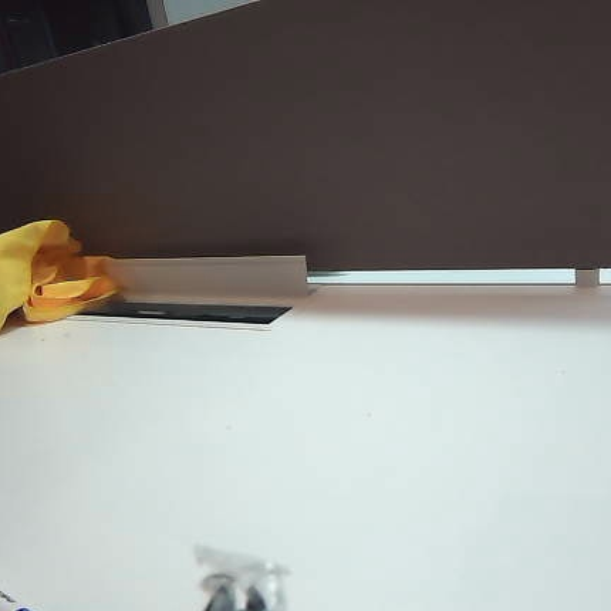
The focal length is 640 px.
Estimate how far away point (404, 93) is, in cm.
68.4
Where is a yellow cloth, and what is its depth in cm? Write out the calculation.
Position in the image: (36, 270)
Opposite edges: (13, 230), (43, 320)
Span in the image = √((43 − 13)² + (320 − 230)²) = 95 px
True span ≈ 13.7 cm
Distance = focal length × true span / span in the image = 640 × 13.7 / 95 = 92.3 cm
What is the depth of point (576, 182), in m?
0.639
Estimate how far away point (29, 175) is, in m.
1.044
